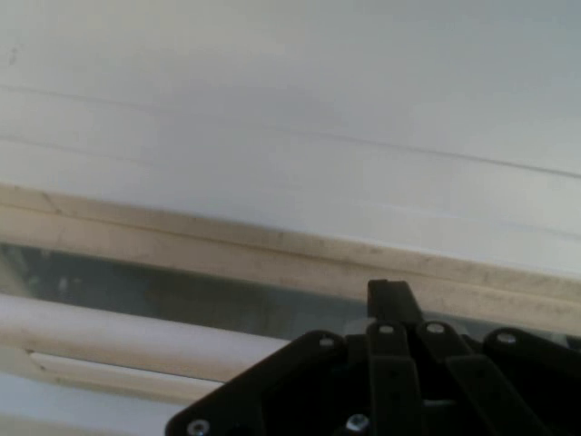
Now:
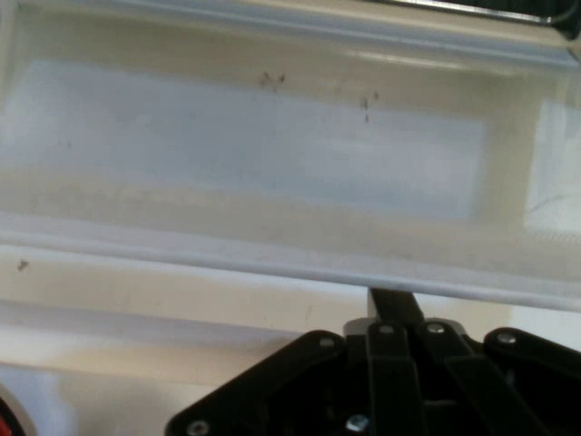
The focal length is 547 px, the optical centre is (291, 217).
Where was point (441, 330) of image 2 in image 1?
on the gripper
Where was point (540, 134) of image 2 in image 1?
out of view
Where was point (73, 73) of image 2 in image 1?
out of view
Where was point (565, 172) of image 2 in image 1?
out of view
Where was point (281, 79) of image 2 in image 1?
out of view
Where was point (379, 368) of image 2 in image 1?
on the gripper
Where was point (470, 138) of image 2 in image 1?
out of view
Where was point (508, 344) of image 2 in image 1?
on the gripper
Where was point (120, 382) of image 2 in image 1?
out of view
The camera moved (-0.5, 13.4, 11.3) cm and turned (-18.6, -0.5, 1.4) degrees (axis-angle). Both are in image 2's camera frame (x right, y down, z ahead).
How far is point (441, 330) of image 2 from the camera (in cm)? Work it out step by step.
In image 1: it moves with the camera, so can't triangulate
Depth ≈ 13.7 cm
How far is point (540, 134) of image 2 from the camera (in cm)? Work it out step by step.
In image 1: out of view, so can't triangulate
Depth ≈ 41.0 cm
